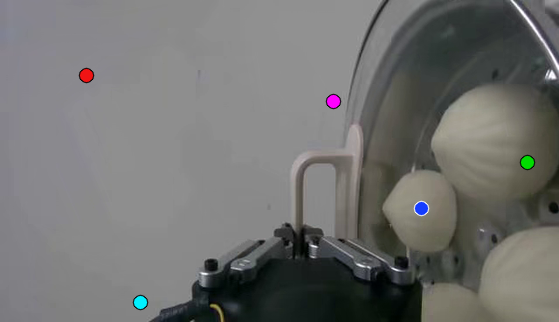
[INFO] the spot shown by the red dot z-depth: 49.9 centimeters
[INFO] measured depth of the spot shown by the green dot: 15.6 centimeters
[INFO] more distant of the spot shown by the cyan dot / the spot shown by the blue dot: The spot shown by the cyan dot
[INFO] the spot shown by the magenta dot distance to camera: 48.8 centimeters
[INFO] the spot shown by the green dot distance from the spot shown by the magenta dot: 35.2 centimeters
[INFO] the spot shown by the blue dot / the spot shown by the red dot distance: 56.3 centimeters
